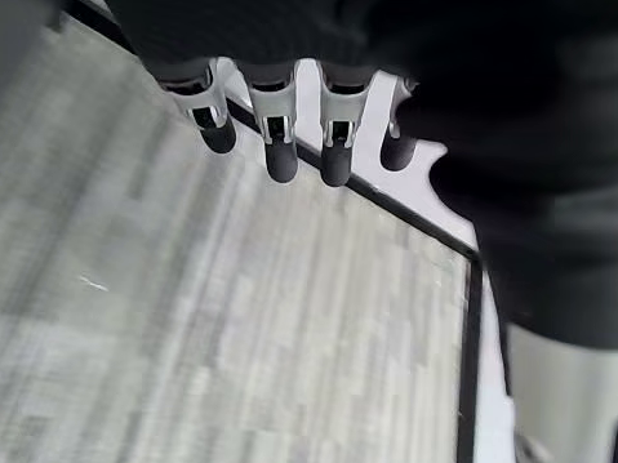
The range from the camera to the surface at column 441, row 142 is 75 mm.
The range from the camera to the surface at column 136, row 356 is 637 mm.
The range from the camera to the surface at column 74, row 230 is 622 mm.
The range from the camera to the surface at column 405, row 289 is 1054 mm.
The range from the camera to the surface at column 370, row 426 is 892 mm.
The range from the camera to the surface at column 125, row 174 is 681 mm.
